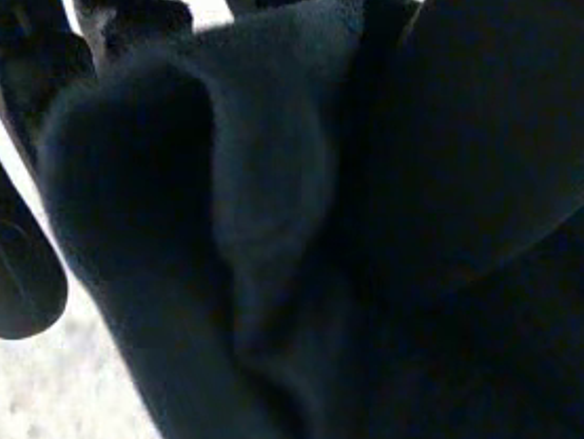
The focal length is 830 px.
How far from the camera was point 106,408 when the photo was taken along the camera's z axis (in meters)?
0.73

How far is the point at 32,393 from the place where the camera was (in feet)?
2.33

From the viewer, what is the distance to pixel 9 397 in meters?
0.70

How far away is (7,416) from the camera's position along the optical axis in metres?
0.69
